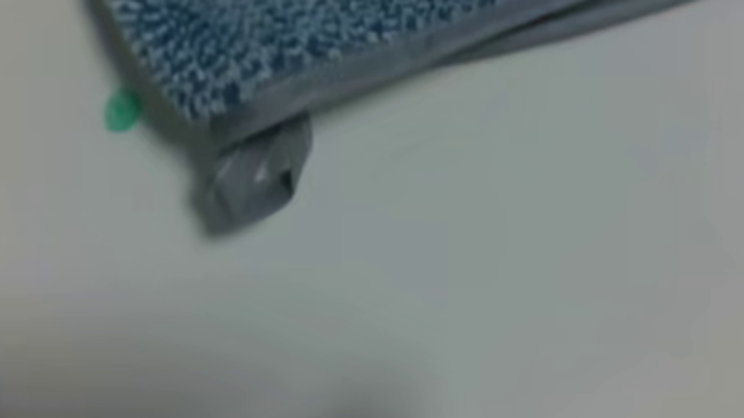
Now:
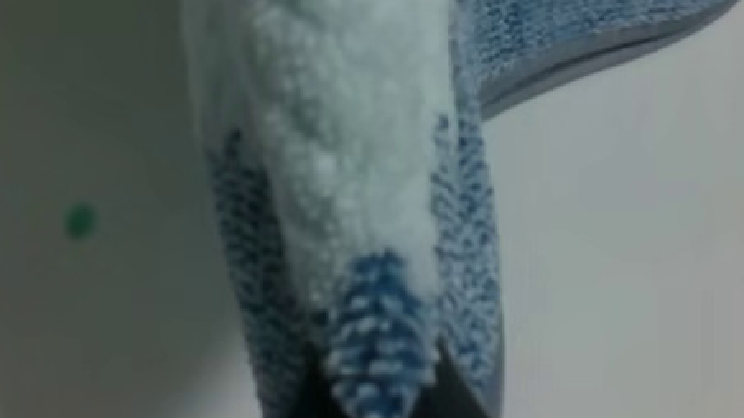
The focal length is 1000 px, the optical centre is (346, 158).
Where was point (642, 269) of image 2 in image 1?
out of view
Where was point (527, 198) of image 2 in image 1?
[683, 119]
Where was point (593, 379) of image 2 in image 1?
out of view
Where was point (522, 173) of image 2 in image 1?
[678, 87]
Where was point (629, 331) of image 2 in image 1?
out of view
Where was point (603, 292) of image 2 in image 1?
out of view
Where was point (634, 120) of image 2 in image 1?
out of view
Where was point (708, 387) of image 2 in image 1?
out of view
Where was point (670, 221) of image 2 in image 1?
out of view
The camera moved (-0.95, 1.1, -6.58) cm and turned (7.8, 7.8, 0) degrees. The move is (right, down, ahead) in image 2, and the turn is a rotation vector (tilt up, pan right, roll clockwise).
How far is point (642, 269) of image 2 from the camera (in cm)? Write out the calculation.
Same point in image 1: out of view, so can't triangulate
Depth ≈ 33.1 cm
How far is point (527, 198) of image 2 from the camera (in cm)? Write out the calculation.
Same point in image 1: (683, 119)
Lens distortion: small
Without the rotation = (683, 119) rotated by (-7.8, -7.8, 0) degrees = (538, 255)
Disparity in y = 255 − 198 = 57 px
Pixels from centre = 255 − 158 = 97 px
Depth = (focal length × move down − pixels from centre × move ahead) / disparity = (1000 × 1.1 − 97 × (-6.58)) / 57 = (1100 − (-638.26)) / 57 = 1738.26 / 57 = 30.5 cm
